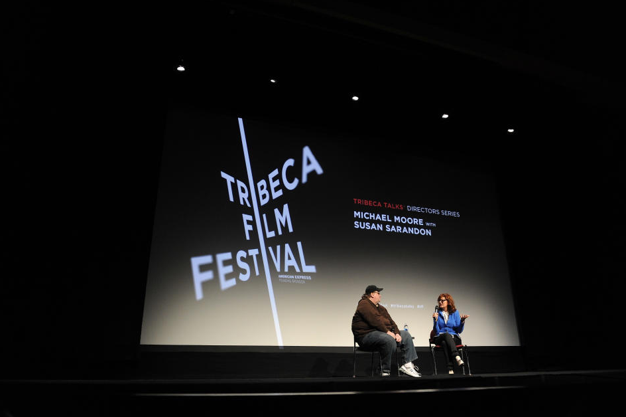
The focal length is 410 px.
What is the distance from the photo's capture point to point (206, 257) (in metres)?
4.21

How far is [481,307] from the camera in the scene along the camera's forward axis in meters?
5.39

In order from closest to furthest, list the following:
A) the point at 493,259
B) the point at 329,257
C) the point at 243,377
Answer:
the point at 243,377, the point at 329,257, the point at 493,259

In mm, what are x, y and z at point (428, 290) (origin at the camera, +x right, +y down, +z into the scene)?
(1448, 1025, 5139)

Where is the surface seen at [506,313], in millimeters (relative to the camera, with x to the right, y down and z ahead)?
(2620, 1420, 5551)

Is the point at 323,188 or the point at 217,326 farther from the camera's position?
the point at 323,188

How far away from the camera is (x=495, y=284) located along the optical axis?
18.3 feet

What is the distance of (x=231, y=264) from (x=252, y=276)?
256 mm

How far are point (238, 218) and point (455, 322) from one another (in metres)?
2.46

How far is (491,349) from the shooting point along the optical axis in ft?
17.1

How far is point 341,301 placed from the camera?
4692 mm

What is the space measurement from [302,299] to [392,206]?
5.53ft

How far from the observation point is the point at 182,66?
172 inches

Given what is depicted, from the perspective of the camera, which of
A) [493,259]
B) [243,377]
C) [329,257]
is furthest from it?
[493,259]

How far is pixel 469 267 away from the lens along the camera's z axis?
5.47 metres

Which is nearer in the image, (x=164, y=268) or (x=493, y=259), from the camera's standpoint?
(x=164, y=268)

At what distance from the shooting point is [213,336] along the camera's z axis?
13.2ft

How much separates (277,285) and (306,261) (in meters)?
0.44

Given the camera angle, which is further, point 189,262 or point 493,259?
point 493,259

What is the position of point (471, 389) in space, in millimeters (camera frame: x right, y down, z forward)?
(267, 303, 690)

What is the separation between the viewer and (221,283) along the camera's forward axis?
4.19m

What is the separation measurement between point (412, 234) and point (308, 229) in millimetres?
1417

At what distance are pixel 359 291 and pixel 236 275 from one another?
1.47 m
